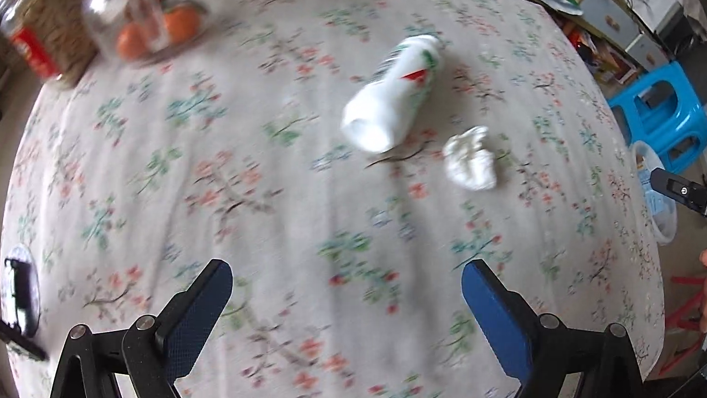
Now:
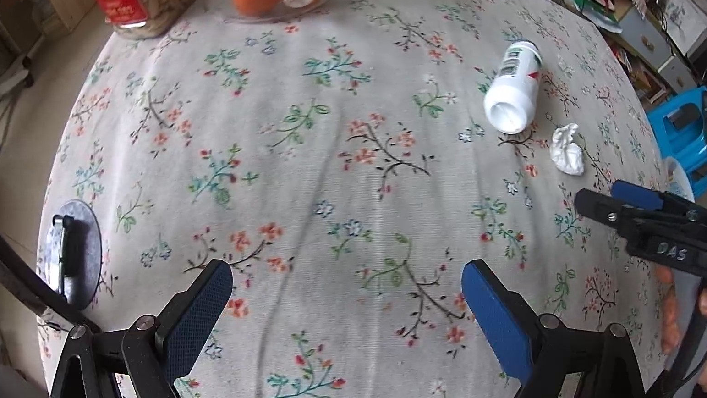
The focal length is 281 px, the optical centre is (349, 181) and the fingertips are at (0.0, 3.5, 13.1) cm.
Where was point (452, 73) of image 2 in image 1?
[319, 89]
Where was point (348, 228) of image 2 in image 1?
[191, 271]
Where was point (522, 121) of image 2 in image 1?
[387, 136]
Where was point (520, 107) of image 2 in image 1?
[378, 120]
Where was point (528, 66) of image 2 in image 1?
[406, 66]
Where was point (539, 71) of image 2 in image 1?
[427, 69]
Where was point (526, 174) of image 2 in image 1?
[408, 196]
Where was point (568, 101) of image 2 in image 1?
[489, 96]
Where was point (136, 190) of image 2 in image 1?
[52, 237]
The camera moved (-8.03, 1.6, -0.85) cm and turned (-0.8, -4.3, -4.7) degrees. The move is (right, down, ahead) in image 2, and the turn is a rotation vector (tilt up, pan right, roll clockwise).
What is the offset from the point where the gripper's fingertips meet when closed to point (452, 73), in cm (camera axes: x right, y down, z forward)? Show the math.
Match in image 1: (319, 89)
Lens distortion: too large to triangulate
Estimated depth ≈ 19.6 cm
Right of the camera ≈ 8.0 cm
Down from the camera ≈ -8.3 cm
From the fingertips = (right, down, depth) - fingertips = (8.0, -8.3, 19.6) - (0.0, 3.5, 13.1) = (8.0, -11.8, 6.5) cm
Between the fingers? no
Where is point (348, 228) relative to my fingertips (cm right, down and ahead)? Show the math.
Match in image 1: (191, 271)
Lens distortion: too large to triangulate
Estimated depth ≈ 14.7 cm
Right of the camera = (x - centre x) · depth / focal length = (348 - 349) · 14.7 / 281 = -0.1 cm
Down from the camera = (y - centre y) · depth / focal length = (228 - 181) · 14.7 / 281 = 2.5 cm
From the fingertips = (right, down, depth) - fingertips = (-0.1, 2.5, 14.7) - (0.0, 3.5, 13.1) = (-0.1, -1.0, 1.6) cm
Between the fingers? no
